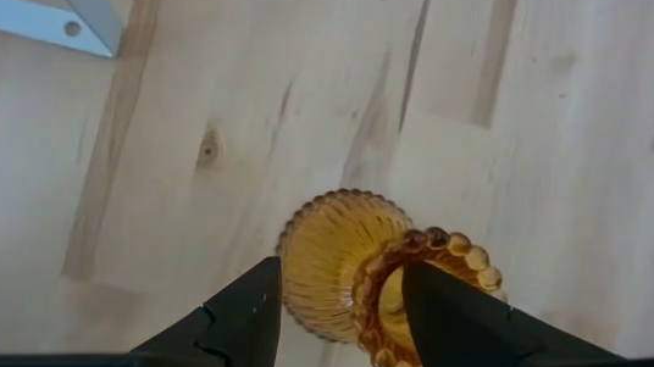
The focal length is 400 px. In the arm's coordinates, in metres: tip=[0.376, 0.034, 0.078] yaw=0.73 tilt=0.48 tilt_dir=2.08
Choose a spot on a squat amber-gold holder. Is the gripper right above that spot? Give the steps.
Squat amber-gold holder: pixel (344, 223)
Going straight down, the gripper lands at: (322, 266)
Error right in the picture: about 0.009 m
Error up in the picture: about 0.017 m
Picture right, in the arm's axes = (cos(yaw), sin(yaw)) = (cos(0.73), sin(0.73)) = (0.745, 0.667)
Picture up, in the arm's axes = (-sin(yaw), cos(yaw)) = (-0.667, 0.745)
Move = error right * picture right + error up * picture up = 0.009 * (0.745, 0.667) + 0.017 * (-0.667, 0.745) = (-0.005, 0.019) m
Target = tip + move = (0.376, 0.034) + (-0.005, 0.019) = (0.371, 0.053) m
Length of the move = sqrt((-0.005)^2 + 0.019^2) = 0.01965 m
Lined up (within 0.02 m)? 0.01965 < 0.02, so yes
